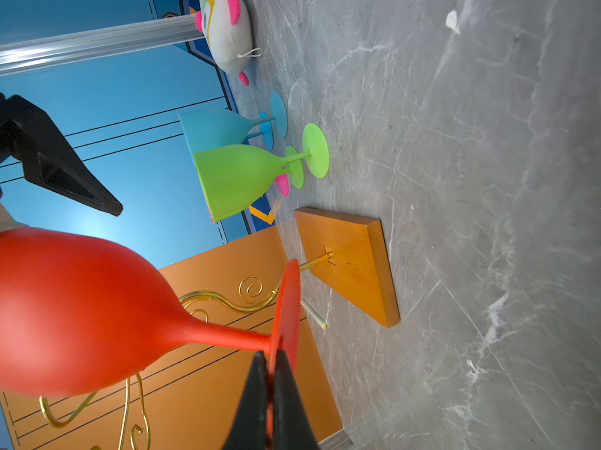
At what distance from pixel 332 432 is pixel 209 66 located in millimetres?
1088

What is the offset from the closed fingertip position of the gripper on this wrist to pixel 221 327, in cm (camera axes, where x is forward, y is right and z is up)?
(1.0, -2.1, 0.9)

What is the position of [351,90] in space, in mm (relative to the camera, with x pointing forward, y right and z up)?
(263, 50, 128)

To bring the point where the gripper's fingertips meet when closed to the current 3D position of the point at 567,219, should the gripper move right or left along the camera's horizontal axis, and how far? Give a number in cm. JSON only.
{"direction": "right", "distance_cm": 15.1}

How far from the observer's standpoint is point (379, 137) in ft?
0.82

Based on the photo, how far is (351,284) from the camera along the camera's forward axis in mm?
354

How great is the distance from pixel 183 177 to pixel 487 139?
69.0 centimetres

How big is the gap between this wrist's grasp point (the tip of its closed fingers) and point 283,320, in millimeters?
16

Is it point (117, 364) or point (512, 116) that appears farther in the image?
point (512, 116)

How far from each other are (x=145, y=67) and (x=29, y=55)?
0.868 feet

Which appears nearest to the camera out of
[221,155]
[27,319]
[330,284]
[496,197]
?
[27,319]

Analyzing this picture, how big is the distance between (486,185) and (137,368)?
0.22 m

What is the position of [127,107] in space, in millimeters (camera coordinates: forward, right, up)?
(648, -486, 309)

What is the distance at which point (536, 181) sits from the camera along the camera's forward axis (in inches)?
6.18

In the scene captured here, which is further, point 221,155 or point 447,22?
point 221,155

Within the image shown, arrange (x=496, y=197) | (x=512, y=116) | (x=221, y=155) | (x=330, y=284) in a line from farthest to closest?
(x=330, y=284), (x=221, y=155), (x=496, y=197), (x=512, y=116)

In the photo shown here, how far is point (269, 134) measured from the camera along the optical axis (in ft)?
1.71

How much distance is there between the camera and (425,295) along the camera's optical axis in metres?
0.27

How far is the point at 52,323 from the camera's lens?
0.291 ft

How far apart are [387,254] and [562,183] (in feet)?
0.53

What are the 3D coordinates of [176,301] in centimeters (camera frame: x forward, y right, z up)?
(11.3, -5.9, -3.4)

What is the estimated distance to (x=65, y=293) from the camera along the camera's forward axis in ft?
0.30

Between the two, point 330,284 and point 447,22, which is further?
point 330,284

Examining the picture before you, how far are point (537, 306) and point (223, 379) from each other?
71.1cm

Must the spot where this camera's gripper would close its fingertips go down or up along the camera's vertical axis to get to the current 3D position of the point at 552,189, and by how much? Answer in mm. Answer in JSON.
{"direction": "up", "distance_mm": 67}

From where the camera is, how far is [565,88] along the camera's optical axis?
135mm

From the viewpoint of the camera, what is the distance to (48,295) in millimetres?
90
